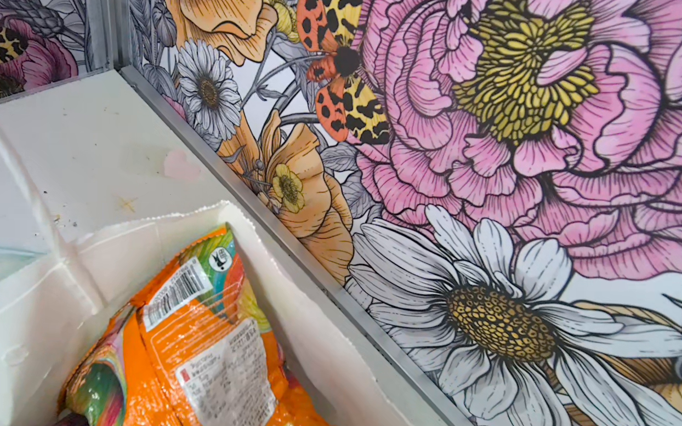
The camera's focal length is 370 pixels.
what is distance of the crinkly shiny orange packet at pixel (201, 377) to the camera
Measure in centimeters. Roughly 14.7 cm.
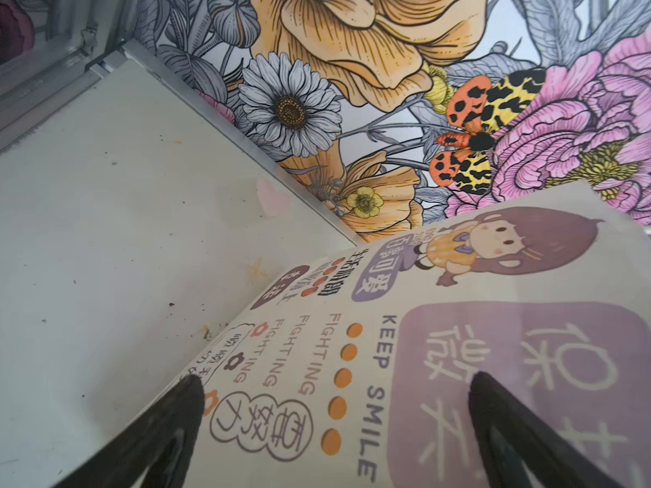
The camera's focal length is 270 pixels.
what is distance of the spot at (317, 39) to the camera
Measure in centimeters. Roughly 27.2 cm.
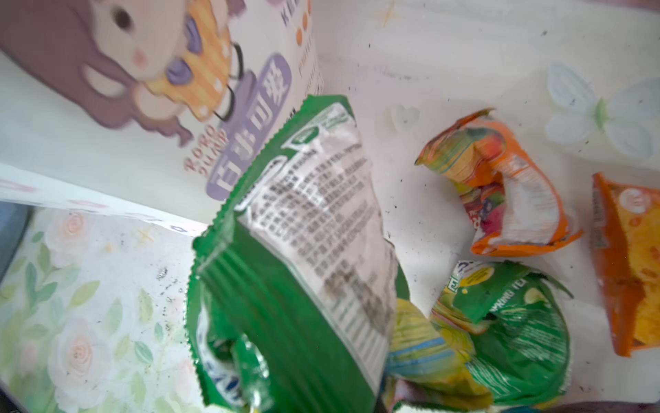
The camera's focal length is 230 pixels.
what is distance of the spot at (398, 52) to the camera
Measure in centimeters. Roughly 28.4 cm.
